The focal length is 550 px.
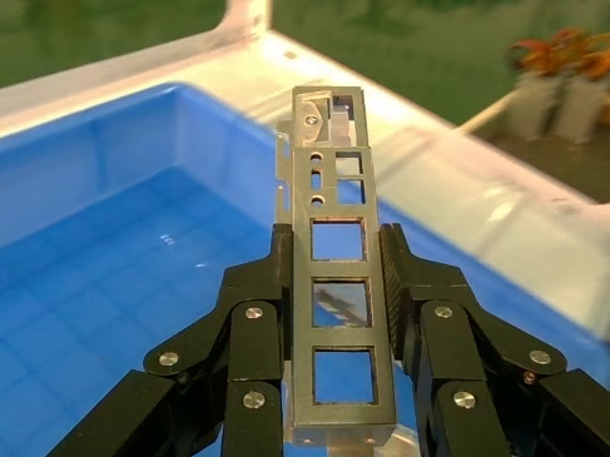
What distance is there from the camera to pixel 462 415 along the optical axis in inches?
3.54

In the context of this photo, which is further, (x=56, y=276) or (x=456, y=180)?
(x=456, y=180)

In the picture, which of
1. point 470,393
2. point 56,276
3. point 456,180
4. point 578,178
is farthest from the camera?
point 578,178

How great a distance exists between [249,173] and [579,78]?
4.261ft

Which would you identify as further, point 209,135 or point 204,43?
point 204,43

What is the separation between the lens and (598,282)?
460 millimetres

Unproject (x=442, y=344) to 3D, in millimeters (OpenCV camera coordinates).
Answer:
(28, 23, 108)

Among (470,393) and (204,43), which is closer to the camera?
(470,393)

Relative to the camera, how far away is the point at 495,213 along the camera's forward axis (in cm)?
51.0

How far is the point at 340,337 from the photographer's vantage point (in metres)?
0.147

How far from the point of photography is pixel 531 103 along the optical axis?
4.652ft

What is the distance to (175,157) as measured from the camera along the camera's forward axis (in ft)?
1.486

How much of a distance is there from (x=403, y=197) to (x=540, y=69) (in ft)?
3.724

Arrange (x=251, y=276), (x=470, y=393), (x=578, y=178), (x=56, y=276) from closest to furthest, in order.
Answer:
(x=470, y=393) → (x=251, y=276) → (x=56, y=276) → (x=578, y=178)

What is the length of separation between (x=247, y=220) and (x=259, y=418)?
33.6cm

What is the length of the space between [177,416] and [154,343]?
23.7cm

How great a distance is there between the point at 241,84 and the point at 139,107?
215 millimetres

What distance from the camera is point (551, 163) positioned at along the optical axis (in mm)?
1317

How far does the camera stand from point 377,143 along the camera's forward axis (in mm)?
562

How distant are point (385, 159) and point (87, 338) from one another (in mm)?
334

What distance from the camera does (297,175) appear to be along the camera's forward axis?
0.176m

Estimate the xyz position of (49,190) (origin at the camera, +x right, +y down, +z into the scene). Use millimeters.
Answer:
(-173, -25, 370)

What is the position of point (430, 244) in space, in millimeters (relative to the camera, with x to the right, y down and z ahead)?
(79, 10, 344)
